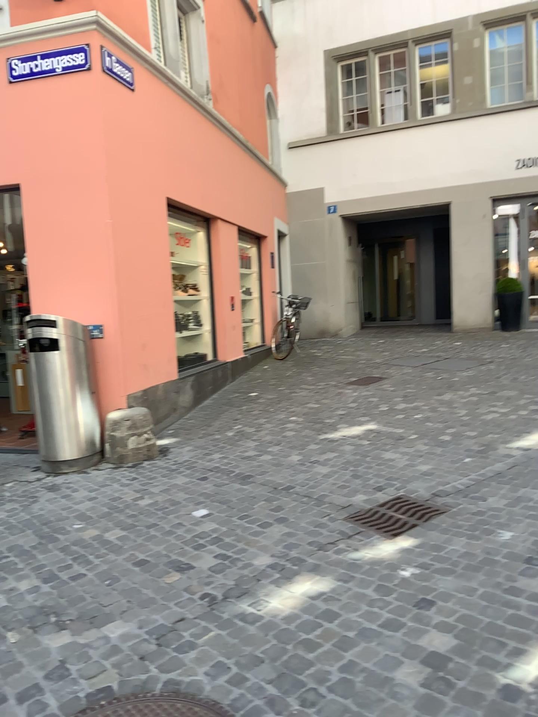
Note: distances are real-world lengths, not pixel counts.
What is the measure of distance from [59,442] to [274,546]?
248 centimetres

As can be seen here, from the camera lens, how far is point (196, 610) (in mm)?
2549

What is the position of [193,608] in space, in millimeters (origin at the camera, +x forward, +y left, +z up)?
(2572, 330, -1081)

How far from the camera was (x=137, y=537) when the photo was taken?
339 cm

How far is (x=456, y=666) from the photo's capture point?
204 centimetres

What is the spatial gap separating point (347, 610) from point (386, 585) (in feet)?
0.90

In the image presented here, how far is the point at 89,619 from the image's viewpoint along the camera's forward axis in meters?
2.55

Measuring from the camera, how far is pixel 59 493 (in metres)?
4.30

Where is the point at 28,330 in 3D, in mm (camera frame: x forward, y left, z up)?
(4793, 1940, 208)

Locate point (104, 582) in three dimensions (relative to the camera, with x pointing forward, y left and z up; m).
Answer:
(2.87, 0.80, -1.09)

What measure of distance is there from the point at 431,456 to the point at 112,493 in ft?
7.60

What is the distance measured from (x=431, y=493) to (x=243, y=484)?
1.27 metres

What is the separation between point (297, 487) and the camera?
404cm

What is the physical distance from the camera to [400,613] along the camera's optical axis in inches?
94.5

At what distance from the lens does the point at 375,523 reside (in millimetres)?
3344

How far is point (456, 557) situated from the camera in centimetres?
285
